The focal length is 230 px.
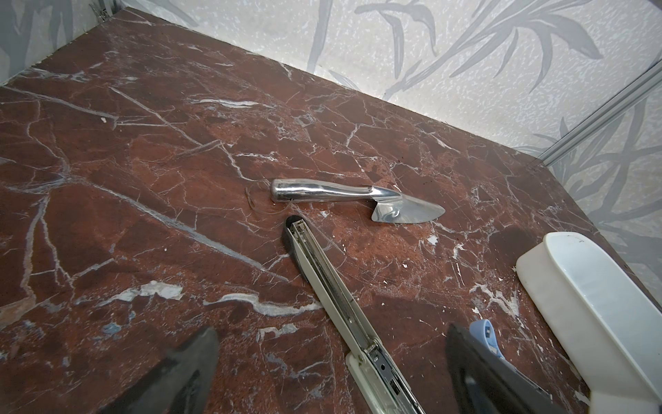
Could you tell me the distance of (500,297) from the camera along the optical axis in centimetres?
33.4

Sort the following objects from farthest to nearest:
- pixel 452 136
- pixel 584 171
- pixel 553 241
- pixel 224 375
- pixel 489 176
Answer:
pixel 584 171 → pixel 452 136 → pixel 489 176 → pixel 553 241 → pixel 224 375

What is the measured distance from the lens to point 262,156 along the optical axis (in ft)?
1.076

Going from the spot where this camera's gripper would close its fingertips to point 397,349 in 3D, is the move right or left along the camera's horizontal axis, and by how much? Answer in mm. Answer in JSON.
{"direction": "right", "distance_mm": 71}

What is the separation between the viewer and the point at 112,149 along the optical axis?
0.256m

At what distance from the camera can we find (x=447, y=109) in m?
0.646

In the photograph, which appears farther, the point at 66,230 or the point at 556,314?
the point at 556,314

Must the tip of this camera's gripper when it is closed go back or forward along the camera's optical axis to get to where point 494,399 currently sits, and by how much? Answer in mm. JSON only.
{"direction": "back", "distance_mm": 28}

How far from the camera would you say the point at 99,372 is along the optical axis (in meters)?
0.160

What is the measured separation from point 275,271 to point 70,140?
254mm

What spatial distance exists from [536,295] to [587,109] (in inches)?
26.47

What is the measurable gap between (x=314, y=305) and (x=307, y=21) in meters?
0.523

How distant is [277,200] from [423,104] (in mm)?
534

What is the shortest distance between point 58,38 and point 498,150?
0.955 m

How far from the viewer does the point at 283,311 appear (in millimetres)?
224

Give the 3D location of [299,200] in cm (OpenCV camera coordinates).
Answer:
(-3.8, -0.6, 29.6)

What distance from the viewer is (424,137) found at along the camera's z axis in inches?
21.27

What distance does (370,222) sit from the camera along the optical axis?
32.9 cm

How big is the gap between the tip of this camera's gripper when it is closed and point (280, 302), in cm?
14.7

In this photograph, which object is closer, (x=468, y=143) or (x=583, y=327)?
(x=583, y=327)

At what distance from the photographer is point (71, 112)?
0.868ft

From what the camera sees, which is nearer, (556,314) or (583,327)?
(583,327)

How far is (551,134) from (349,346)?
90.8cm

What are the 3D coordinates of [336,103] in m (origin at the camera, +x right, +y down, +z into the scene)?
(0.014, -0.200, 0.486)

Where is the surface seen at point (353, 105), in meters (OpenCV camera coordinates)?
(0.051, -0.204, 0.506)

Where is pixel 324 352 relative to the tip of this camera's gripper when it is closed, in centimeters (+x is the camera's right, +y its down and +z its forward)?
(-0.5, 7.7, 12.2)

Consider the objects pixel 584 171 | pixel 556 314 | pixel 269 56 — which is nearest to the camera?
pixel 556 314
